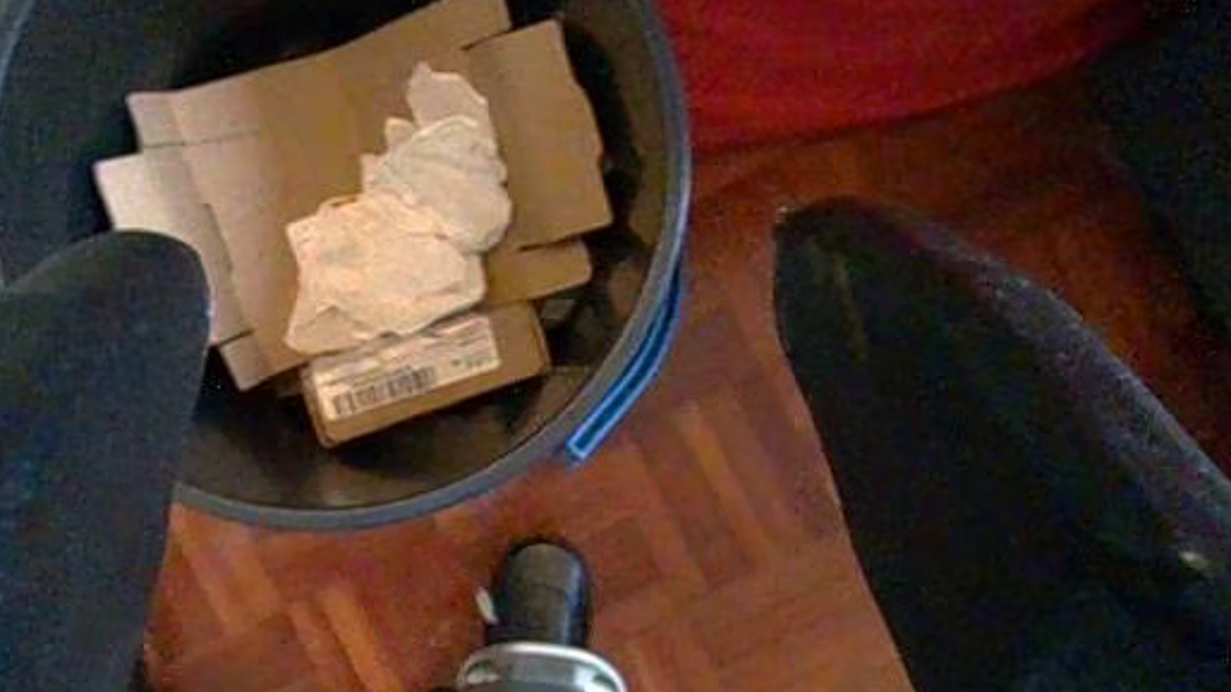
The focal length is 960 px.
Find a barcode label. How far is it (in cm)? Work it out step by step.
Location: (384, 374)
Endpoints: (317, 394), (491, 340)
Size in pixels = √((491 - 317)² + (394 - 340)²) = 182 px
Real size ≈ 9.3 cm
Depth = focal length · real size / size in pixels = 960 · 9.3 / 182 = 49.1 cm
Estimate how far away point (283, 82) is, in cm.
50.2
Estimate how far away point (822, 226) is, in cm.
8.9
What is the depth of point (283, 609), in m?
0.665
